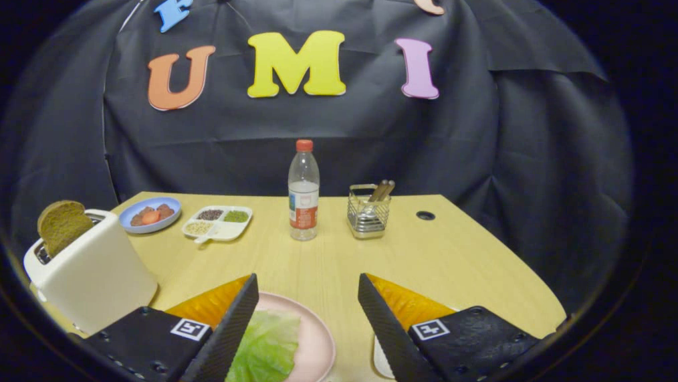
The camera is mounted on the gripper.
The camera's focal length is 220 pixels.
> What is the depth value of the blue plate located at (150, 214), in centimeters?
41.6 cm
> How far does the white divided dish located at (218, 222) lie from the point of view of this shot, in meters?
0.465 m
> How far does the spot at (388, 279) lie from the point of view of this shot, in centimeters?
35.0 cm
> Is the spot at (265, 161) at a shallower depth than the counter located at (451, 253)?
No
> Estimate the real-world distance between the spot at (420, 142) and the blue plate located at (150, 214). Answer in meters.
0.999 m
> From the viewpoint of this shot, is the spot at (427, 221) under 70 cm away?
Yes
